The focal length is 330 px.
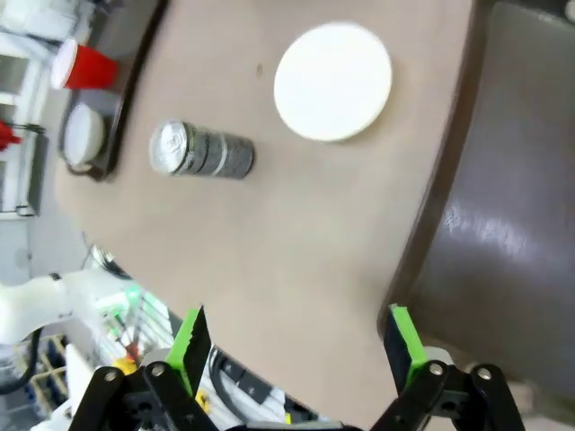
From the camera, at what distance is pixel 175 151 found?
28.3cm

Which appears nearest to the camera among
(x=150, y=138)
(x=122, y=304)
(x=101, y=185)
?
(x=150, y=138)

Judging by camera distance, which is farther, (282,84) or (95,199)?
(95,199)

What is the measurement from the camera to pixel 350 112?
266 mm

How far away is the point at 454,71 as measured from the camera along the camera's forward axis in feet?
0.862

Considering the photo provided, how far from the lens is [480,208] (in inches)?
10.11

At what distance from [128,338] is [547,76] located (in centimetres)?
93.3

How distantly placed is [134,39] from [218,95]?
0.297 metres

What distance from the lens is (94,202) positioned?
57.9 cm

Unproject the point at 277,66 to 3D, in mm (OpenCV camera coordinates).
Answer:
(-13, -185, 360)

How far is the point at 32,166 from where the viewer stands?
278.9 cm

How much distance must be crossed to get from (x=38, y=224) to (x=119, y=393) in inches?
152.29

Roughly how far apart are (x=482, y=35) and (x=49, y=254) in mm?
3591

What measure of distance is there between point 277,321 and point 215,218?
0.152 metres

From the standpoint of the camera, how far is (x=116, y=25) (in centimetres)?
55.6

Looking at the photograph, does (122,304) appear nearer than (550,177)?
No

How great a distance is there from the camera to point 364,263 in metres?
0.316

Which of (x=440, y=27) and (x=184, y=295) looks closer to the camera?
(x=440, y=27)

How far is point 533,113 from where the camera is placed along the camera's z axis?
0.225 metres

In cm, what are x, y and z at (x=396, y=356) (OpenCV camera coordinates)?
(4.2, 5.2, 11.4)

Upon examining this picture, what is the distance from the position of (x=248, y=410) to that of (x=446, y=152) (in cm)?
58.6

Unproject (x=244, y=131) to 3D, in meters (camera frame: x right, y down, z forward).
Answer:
(-0.053, -0.110, 0.386)

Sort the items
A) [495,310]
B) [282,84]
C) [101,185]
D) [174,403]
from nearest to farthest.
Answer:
[174,403]
[495,310]
[282,84]
[101,185]
